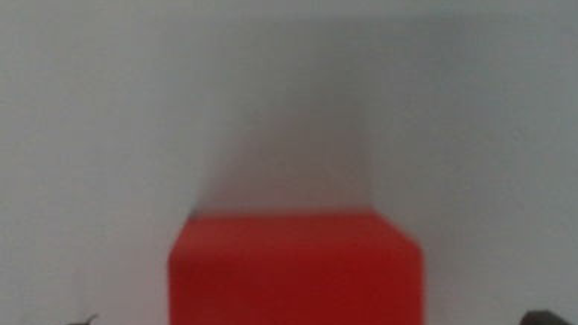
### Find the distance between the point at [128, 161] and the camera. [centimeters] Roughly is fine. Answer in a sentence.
The point at [128, 161] sits 17 cm from the camera.

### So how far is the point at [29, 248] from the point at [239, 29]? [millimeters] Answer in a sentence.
The estimated distance from the point at [239, 29] to the point at [29, 248] is 78 mm.

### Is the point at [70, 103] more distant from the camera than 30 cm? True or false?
False

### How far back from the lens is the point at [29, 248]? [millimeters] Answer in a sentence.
The distance from the camera to the point at [29, 248] is 172 mm.

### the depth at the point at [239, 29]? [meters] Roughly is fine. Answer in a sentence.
The depth of the point at [239, 29] is 0.17 m.

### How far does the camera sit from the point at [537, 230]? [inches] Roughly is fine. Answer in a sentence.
The depth of the point at [537, 230] is 7 in.

